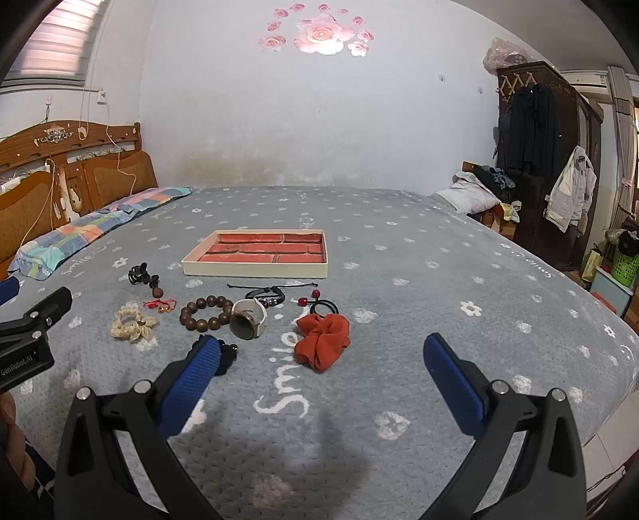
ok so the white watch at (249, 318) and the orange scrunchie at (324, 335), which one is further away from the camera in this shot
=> white watch
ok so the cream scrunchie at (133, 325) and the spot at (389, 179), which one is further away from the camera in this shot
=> spot at (389, 179)
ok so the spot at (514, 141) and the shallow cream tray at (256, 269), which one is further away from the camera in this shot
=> spot at (514, 141)
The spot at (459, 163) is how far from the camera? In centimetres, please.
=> 173.2
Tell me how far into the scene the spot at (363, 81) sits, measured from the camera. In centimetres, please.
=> 145.1
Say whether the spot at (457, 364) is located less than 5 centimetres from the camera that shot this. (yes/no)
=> no
